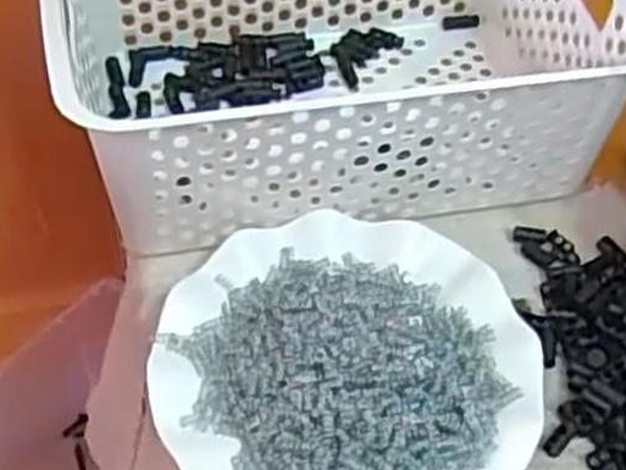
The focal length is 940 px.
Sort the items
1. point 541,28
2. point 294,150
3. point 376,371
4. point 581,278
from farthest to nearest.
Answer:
1. point 541,28
2. point 581,278
3. point 294,150
4. point 376,371

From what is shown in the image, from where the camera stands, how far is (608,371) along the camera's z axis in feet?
1.511

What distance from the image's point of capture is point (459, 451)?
0.424 metres

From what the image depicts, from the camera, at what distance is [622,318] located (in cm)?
47.5

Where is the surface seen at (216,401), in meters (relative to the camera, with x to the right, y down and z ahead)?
(-0.045, 0.078, 0.439)

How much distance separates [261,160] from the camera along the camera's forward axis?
46.3 cm

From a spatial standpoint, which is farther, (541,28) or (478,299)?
(541,28)

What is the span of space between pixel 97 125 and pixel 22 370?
51.6cm

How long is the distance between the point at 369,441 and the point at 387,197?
15.1cm

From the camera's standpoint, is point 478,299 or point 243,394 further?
point 478,299

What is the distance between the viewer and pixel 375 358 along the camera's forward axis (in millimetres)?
422

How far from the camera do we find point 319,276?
0.485m

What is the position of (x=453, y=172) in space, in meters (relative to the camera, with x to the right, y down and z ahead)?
(0.076, -0.034, 0.511)

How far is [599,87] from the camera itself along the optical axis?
47.8cm

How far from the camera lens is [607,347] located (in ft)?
1.547

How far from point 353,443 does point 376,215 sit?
0.484 feet

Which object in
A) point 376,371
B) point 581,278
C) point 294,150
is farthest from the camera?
point 581,278

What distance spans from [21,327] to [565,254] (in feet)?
2.038

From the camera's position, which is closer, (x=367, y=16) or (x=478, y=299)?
(x=478, y=299)

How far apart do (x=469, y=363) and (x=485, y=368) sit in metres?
0.010

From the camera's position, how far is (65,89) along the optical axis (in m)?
0.432

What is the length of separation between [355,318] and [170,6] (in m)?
0.271

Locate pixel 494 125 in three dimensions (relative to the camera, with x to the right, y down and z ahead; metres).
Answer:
(0.093, -0.056, 0.482)
